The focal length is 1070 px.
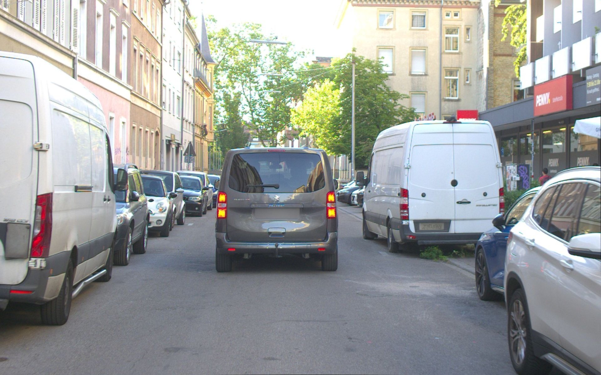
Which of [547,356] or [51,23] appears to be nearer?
[547,356]

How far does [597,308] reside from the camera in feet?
21.1

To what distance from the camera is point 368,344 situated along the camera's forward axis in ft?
32.5

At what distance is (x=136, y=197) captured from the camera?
18155 millimetres

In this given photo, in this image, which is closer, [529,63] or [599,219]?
[599,219]

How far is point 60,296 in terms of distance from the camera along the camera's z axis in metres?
10.2

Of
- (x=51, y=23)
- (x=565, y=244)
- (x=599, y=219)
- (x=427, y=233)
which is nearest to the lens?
(x=565, y=244)

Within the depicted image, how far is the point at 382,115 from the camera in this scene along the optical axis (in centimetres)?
7535

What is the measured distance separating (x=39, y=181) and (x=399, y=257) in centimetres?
1113

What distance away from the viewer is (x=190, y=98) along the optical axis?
69.2 metres

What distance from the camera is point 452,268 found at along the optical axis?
1746cm

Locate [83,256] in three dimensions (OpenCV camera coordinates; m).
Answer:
(-2.26, 0.76, 11.26)

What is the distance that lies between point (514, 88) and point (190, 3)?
26031 mm

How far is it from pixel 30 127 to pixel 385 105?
67.5 metres

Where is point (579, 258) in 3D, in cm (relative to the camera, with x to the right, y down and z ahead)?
(167, 44, 638)

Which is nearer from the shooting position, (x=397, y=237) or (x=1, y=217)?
(x=1, y=217)

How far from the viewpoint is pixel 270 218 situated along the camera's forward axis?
15.4 m

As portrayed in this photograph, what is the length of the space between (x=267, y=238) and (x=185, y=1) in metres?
52.0

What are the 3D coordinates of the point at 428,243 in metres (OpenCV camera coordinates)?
(2.34, 1.08, 19.36)

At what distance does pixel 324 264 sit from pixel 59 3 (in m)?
16.8

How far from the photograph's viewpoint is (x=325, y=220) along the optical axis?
15389mm

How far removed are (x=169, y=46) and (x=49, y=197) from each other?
1889 inches

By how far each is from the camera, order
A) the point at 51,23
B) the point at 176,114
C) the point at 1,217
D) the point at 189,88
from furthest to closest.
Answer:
the point at 189,88
the point at 176,114
the point at 51,23
the point at 1,217
